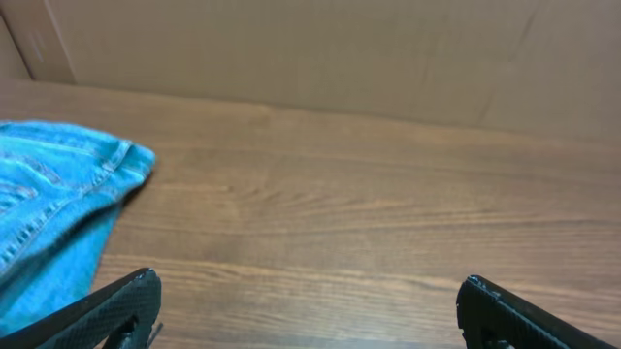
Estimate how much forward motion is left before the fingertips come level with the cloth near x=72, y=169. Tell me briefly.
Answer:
Still 242 mm.
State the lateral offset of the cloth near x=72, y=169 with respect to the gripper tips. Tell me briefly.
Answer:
Roughly 265 mm left for the cloth near x=72, y=169.
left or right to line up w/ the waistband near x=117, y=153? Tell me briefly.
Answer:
Going by the photo, left.
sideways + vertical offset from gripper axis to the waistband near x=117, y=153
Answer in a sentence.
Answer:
It's 232 mm left and 70 mm down.
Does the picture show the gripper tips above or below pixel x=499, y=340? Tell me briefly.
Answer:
In the picture, the gripper tips are above pixel x=499, y=340.
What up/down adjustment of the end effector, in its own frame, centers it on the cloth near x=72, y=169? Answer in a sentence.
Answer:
The gripper should go 74 mm down.
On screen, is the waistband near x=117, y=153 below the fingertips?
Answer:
No.
